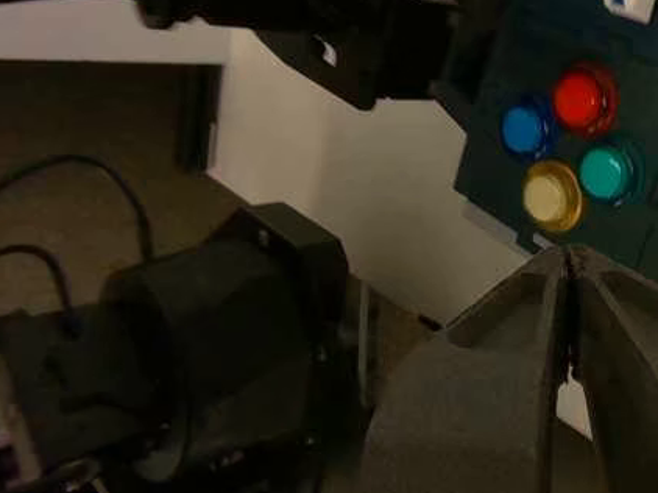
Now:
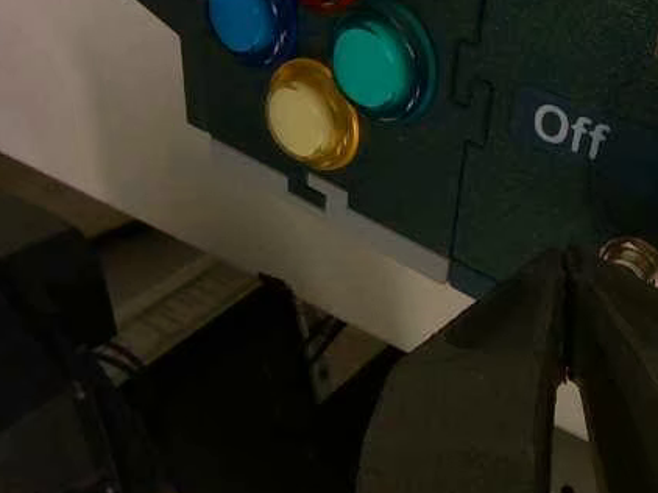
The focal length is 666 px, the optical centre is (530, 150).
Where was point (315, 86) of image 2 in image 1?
[561, 179]
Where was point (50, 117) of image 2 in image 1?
[282, 171]
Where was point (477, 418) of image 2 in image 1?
on the gripper
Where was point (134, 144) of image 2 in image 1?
[349, 202]
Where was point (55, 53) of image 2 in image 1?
[306, 126]
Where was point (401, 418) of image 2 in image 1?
on the gripper
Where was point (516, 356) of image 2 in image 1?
on the gripper
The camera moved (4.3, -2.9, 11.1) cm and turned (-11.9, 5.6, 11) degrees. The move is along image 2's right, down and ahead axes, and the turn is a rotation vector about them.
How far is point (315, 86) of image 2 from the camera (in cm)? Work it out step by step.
Match in image 1: (561, 179)
Lens distortion: small
With the camera's turn undone = (561, 179) rotated by (11.9, -5.6, -11) degrees = (488, 40)
Disparity in x = 488 − 315 = 173 px
Pixels from centre = 488 − 530 = -42 px
Depth = (focal length × move right − pixels from centre × move ahead) / disparity = (666 × 4.3 − (-42) × 11.1) / 173 = (2863.8 − (-466.2)) / 173 = 3330 / 173 = 19.2 cm
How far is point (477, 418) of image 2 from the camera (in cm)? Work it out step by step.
Match in image 1: it moves with the camera, so can't triangulate
Depth ≈ 7.3 cm
